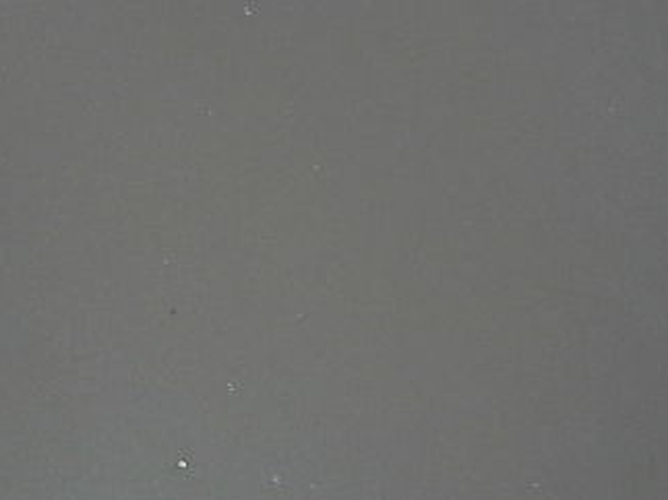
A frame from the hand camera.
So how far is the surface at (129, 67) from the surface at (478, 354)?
0.176 metres
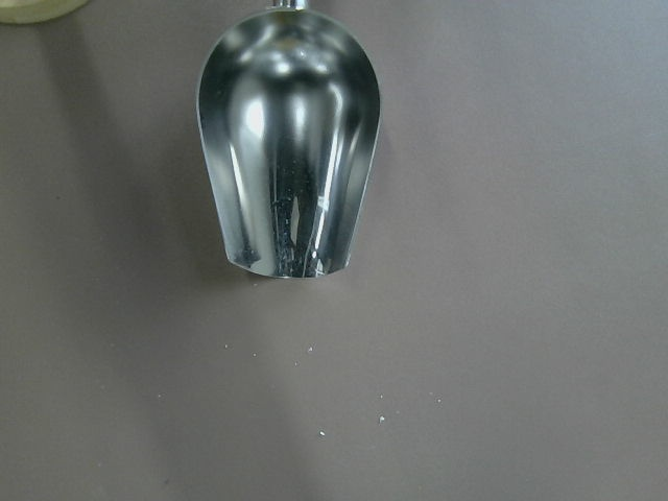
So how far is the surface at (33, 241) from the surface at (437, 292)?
0.254 metres
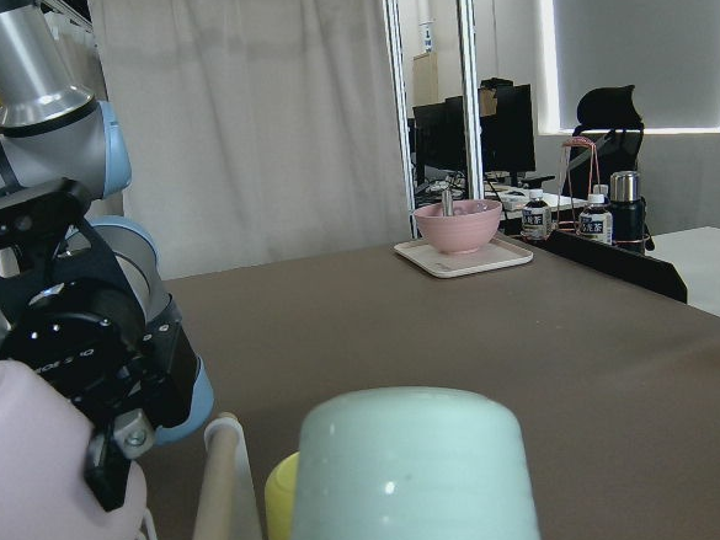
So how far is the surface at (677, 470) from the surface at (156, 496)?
0.467 metres
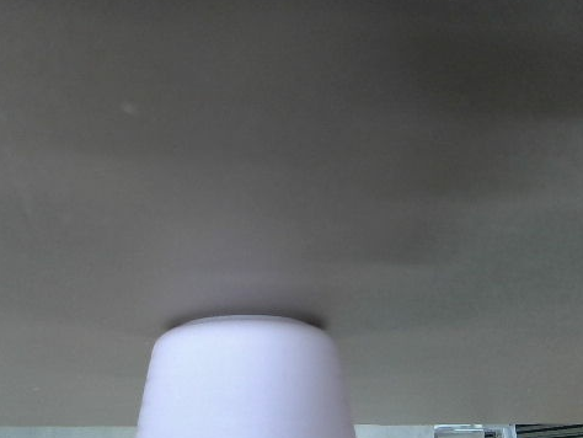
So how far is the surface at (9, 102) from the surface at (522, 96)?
0.061 metres
